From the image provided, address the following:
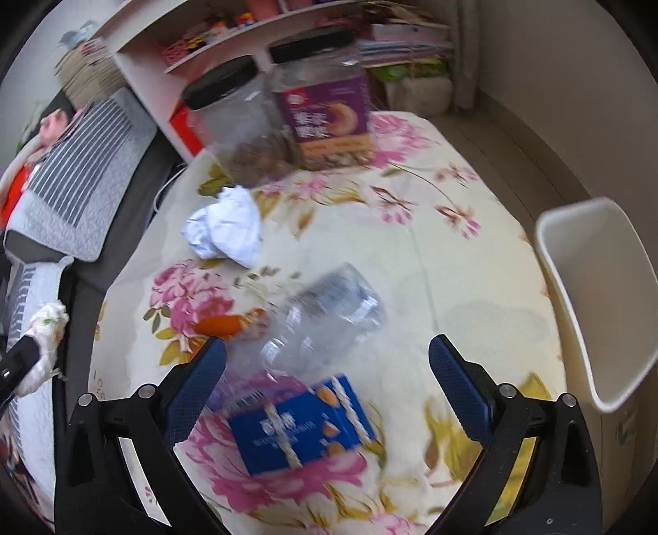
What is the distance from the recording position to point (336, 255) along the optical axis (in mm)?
237

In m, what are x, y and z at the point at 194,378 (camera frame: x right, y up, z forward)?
(-0.050, -0.040, 0.077)

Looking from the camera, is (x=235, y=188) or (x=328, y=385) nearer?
(x=328, y=385)

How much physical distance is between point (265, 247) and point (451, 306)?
0.629 ft

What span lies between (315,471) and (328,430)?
0.047 metres

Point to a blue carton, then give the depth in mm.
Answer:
(300, 424), 157 mm

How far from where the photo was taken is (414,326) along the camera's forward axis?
0.622 feet

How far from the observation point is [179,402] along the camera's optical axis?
64mm

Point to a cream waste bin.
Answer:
[596,296]

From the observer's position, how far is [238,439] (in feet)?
0.523

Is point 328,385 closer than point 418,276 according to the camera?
Yes

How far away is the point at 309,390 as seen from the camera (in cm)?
16.9

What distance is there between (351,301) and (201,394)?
0.495 ft

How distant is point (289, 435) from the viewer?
0.155m

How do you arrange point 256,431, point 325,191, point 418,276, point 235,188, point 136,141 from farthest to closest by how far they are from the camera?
point 136,141 → point 325,191 → point 235,188 → point 418,276 → point 256,431

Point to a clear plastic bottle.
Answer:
[329, 317]

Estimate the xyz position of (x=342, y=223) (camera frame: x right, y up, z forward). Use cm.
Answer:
(1.3, 4.5, 25.1)

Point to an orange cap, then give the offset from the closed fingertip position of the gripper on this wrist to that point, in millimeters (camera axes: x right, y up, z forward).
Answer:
[218, 325], offset (-105, -17, 89)

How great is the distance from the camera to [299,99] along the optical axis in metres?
0.212

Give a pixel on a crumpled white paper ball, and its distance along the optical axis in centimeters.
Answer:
(226,229), 22.0 centimeters

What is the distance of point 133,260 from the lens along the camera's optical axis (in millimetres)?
359

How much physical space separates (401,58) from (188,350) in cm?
85.1
